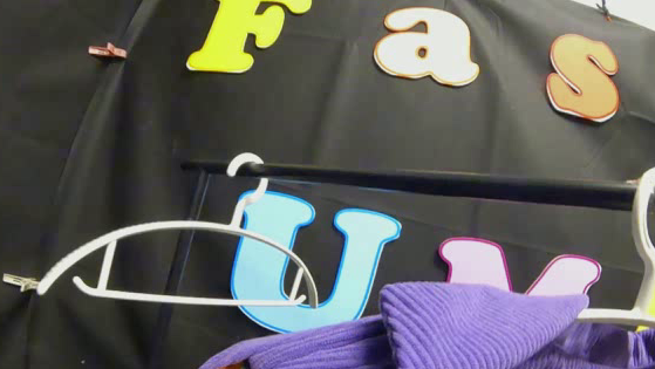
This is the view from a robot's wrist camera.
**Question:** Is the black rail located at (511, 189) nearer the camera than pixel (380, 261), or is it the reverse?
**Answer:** Should be the black rail located at (511, 189).

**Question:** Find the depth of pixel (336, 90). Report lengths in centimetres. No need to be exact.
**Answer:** Looks like 80 centimetres.

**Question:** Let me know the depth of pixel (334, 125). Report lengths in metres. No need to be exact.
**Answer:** 0.78 metres, roughly.

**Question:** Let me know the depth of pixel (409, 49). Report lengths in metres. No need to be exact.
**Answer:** Depth: 0.80 metres.

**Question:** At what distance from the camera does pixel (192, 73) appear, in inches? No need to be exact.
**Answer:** The depth is 34 inches.

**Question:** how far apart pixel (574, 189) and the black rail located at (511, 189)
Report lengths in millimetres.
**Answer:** Close to 42 millimetres.

